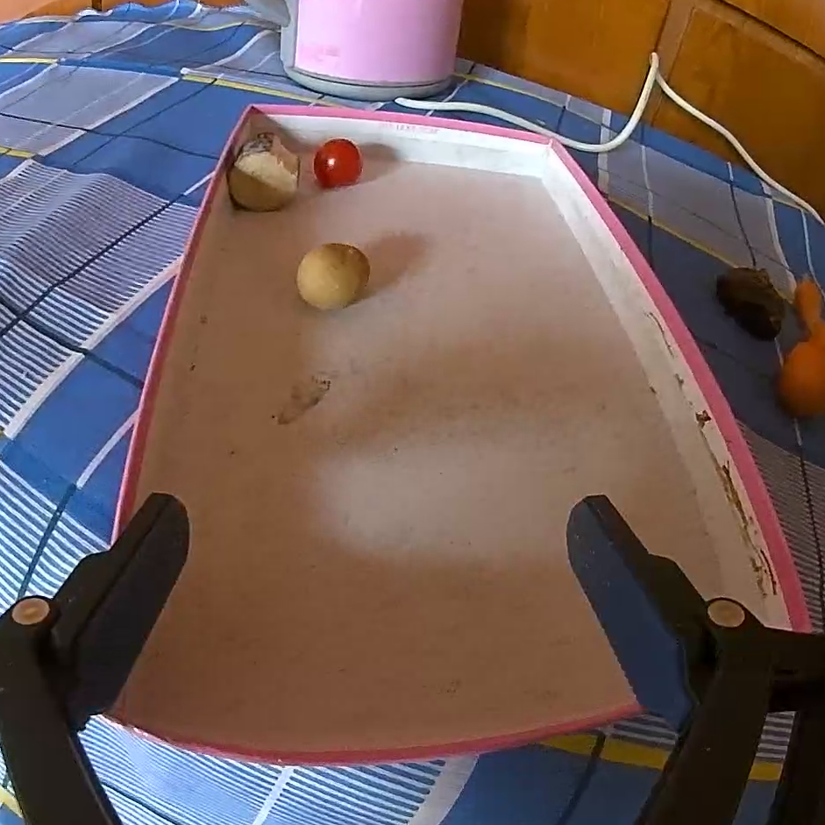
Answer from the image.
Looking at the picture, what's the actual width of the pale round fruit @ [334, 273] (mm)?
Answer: 26 mm
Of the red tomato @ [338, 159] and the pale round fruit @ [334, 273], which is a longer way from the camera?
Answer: The red tomato
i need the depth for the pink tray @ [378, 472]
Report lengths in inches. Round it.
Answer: 6 in
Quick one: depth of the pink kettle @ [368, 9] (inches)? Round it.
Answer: 13 in
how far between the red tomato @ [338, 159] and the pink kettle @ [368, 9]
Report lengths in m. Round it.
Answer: 0.16 m
